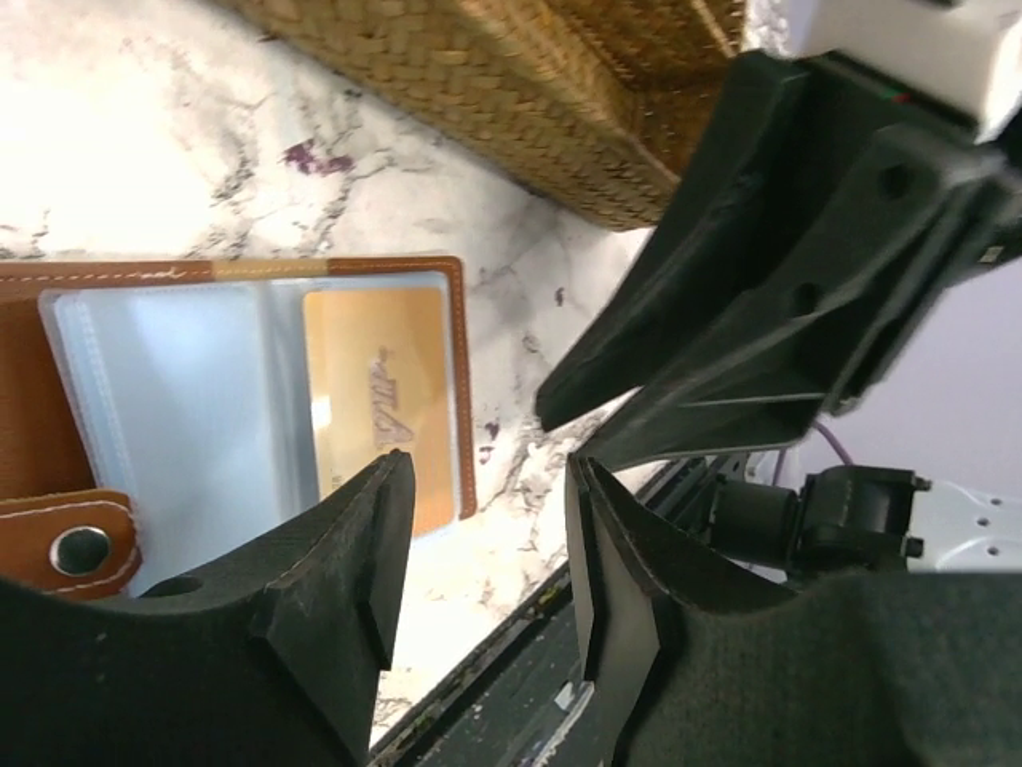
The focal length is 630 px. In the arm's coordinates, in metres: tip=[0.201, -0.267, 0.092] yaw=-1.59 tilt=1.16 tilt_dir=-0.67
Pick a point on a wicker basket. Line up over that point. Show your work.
Wicker basket: at (586, 96)
Spot straight below the gripper: (317, 446)
Offset right in the picture: about 0.068 m
Offset up in the picture: about 0.112 m
Picture right, in the arm's axes = (cos(yaw), sin(yaw)) = (cos(-1.59), sin(-1.59)) = (-0.019, -1.000)
Picture up, in the arm's axes = (-sin(yaw), cos(yaw)) = (1.000, -0.019)
Move = offset right * picture right + offset up * picture up = 0.068 * (-0.019, -1.000) + 0.112 * (1.000, -0.019) = (0.111, -0.070) m
Goal = tip + move = (0.201, -0.267) + (0.111, -0.070) = (0.312, -0.337) m
Distance to move = sqrt(0.111^2 + (-0.070)^2) = 0.131 m
Lined up already (within 0.02 m)? 0.131 >= 0.02, so no
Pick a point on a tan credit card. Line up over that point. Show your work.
Tan credit card: at (377, 342)
Spot straight below the gripper: (317, 446)
Offset right in the picture: about 0.020 m
Offset up in the picture: about 0.031 m
Picture right, in the arm's axes = (cos(yaw), sin(yaw)) = (cos(-1.59), sin(-1.59)) = (-0.019, -1.000)
Picture up, in the arm's axes = (-sin(yaw), cos(yaw)) = (1.000, -0.019)
Move = offset right * picture right + offset up * picture up = 0.020 * (-0.019, -1.000) + 0.031 * (1.000, -0.019) = (0.031, -0.021) m
Goal = tip + move = (0.201, -0.267) + (0.031, -0.021) = (0.232, -0.288) m
Distance to move = sqrt(0.031^2 + (-0.021)^2) = 0.037 m
Lined up already (within 0.02 m)? 0.037 >= 0.02, so no
